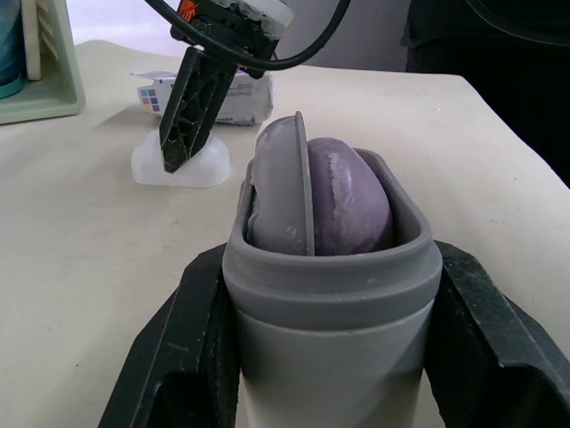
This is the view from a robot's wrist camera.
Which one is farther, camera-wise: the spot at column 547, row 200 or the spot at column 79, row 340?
That's the spot at column 547, row 200.

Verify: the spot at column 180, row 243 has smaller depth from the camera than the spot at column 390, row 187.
no

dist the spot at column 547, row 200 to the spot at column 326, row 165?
About 22.6 centimetres, straight-line.

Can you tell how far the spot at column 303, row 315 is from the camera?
I'd say 6.1 centimetres.

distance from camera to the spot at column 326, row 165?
7.2 centimetres or so.

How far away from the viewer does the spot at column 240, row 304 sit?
That's 6.6 centimetres.

